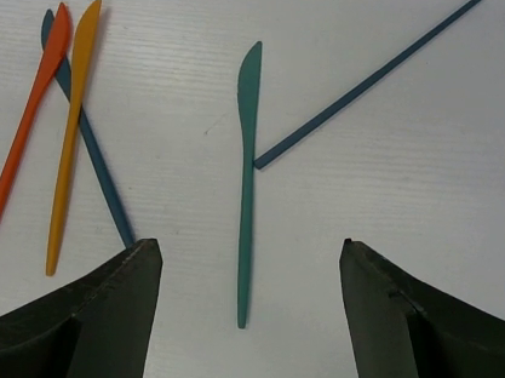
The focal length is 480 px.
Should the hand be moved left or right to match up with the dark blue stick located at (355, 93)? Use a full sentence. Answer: To reach the dark blue stick located at (355, 93), the hand has to go right.
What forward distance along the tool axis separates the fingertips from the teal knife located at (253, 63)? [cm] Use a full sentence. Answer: Measured along the approach axis, the fingertips are short of the teal knife located at (253, 63) by 18.6 cm.
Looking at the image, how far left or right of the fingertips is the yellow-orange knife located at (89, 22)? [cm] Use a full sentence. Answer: The arm's lateral step to align the jaws with the yellow-orange knife located at (89, 22) is 10.7 cm left.
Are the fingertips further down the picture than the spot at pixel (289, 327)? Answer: No.
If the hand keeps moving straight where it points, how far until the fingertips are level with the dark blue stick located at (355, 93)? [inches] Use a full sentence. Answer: Looking down the gripper's axis, the fingertips are behind the dark blue stick located at (355, 93) by 6.6 in.
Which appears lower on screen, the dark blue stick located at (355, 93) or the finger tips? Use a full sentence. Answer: The finger tips are lower in the photo.
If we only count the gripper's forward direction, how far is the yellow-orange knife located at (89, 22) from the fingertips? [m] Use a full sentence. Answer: Moving straight along its axis, the tool tip reaches the level of the yellow-orange knife located at (89, 22) after 0.206 m.
